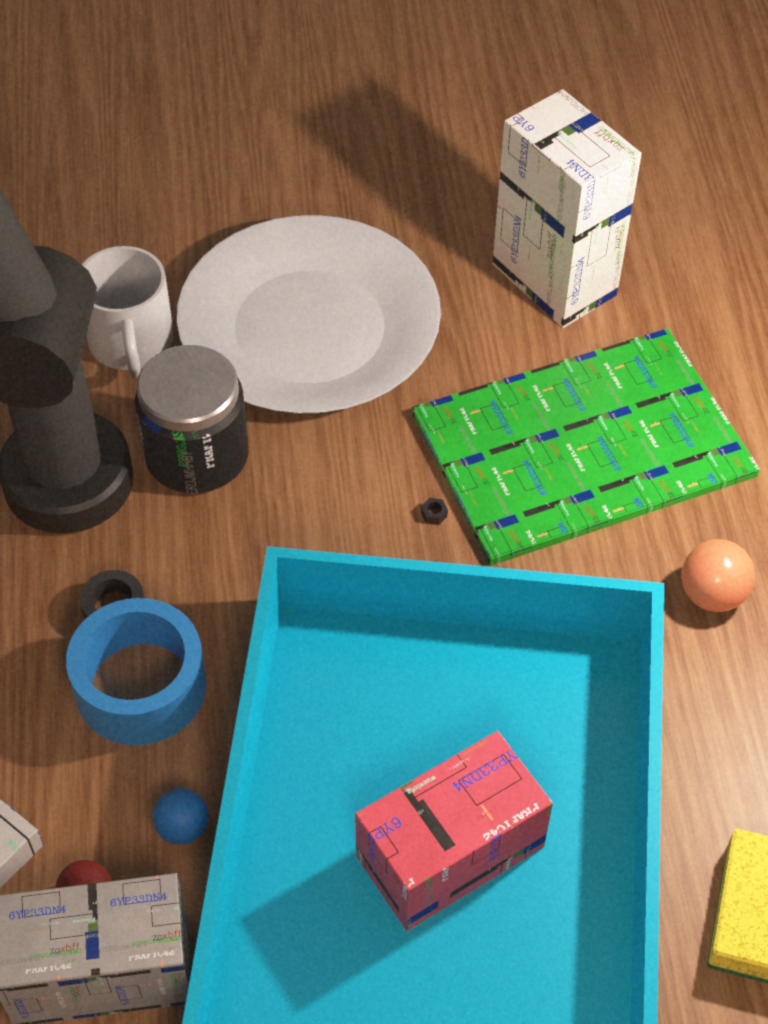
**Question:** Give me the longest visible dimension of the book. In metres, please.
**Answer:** I'd guess 0.25 m.

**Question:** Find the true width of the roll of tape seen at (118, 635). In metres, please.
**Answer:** Just about 0.10 m.

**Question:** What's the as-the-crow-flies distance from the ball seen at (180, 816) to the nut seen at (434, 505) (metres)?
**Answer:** My estimate is 0.35 m.

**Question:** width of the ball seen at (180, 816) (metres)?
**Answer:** Best guess: 0.04 m.

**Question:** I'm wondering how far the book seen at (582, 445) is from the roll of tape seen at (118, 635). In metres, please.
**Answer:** ~0.42 m

